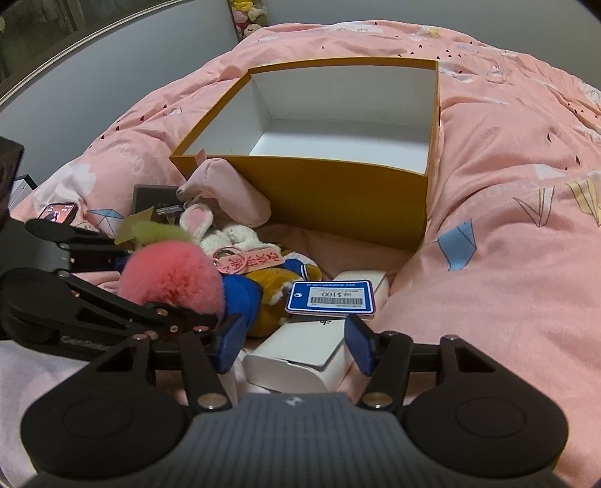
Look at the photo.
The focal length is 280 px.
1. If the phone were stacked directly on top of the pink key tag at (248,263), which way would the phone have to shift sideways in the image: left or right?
Right
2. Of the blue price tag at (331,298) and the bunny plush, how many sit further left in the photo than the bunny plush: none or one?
None
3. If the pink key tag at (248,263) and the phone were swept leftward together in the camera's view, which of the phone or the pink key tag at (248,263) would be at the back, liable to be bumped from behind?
The pink key tag
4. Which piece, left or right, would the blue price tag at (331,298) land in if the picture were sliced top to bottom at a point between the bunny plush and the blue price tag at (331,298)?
Right
